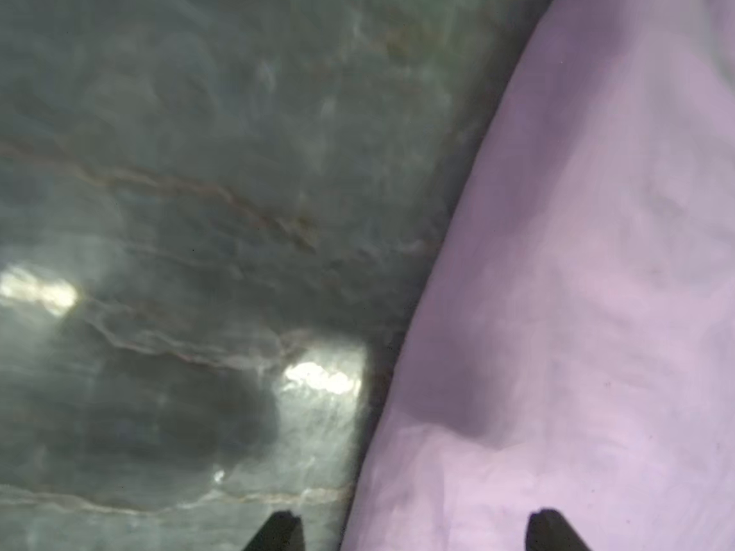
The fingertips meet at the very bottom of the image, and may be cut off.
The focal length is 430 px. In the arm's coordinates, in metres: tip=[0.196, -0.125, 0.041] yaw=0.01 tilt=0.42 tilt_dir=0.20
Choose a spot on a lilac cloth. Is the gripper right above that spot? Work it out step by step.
Lilac cloth: at (682, 367)
Going straight down, the gripper lands at: (366, 452)
Gap right in the image: about 0.096 m
Gap up in the image: about 0.011 m
Image right, in the arm's axes = (cos(yaw), sin(yaw)) = (cos(0.01), sin(0.01)) = (1.000, 0.010)
Image up, in the arm's axes = (-sin(yaw), cos(yaw)) = (-0.010, 1.000)
Move = gap right * image right + gap up * image up = 0.096 * (1.000, 0.010) + 0.011 * (-0.010, 1.000) = (0.096, 0.012) m
New position = tip + move = (0.196, -0.125) + (0.096, 0.012) = (0.292, -0.113) m
Distance to move = sqrt(0.096^2 + 0.012^2) = 0.097 m
Lined up (within 0.02 m)? 0.097 >= 0.02, so no
